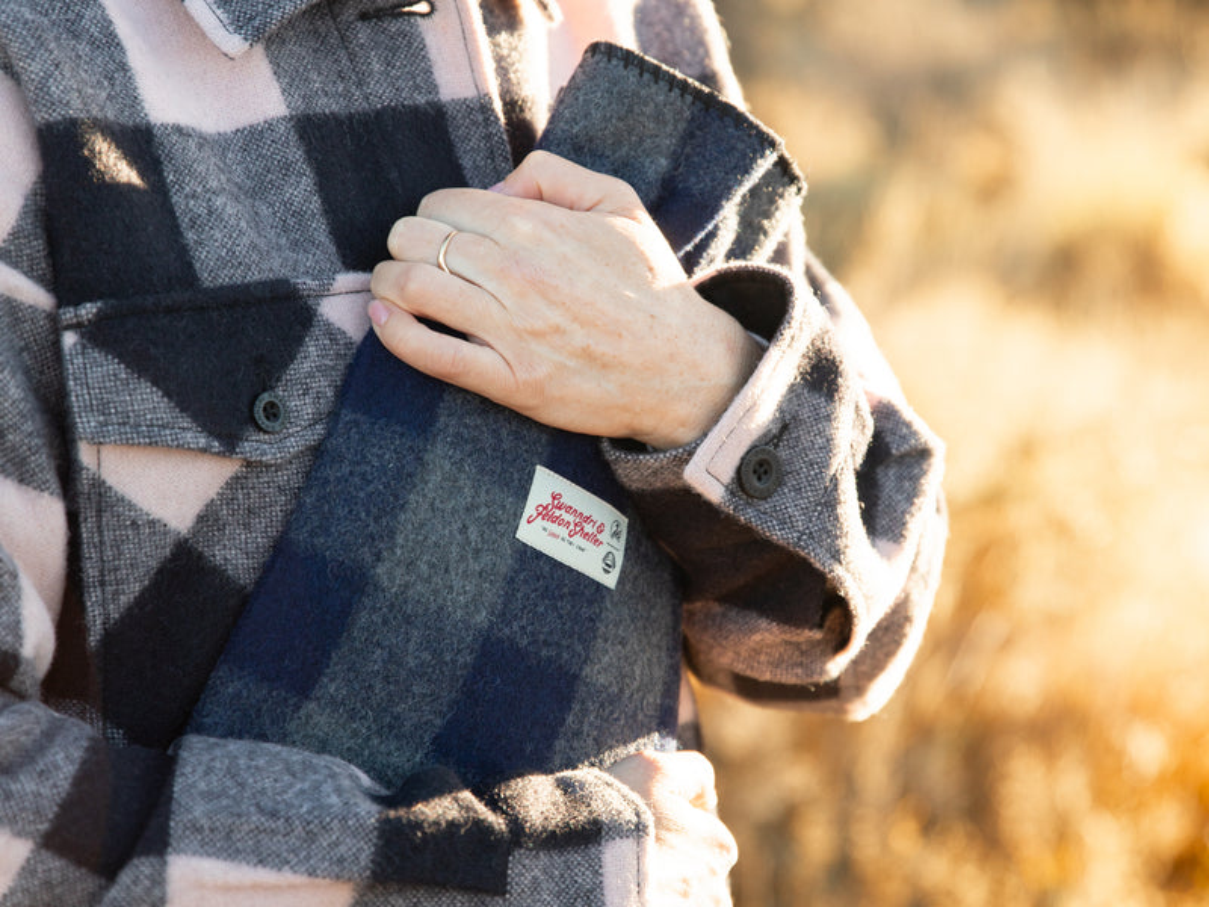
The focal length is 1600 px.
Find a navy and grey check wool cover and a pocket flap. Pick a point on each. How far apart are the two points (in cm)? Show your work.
Navy and grey check wool cover: at (445, 552), depth ~ 73.9 cm
Pocket flap: at (213, 366), depth ~ 70.7 cm
Gap in the image plane ~ 13.0 cm
Depth gap = 73.9 - 70.7 = 3.2 cm
Straight-line distance = sqrt(gap in the image plane**2 + depth gap**2) = sqrt(13.0**2 + 3.2**2) = 13.4 cm
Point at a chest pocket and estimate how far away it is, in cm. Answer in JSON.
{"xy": [186, 475], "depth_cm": 70.0}
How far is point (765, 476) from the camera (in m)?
0.786
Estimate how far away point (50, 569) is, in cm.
68.0
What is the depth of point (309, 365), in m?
0.736
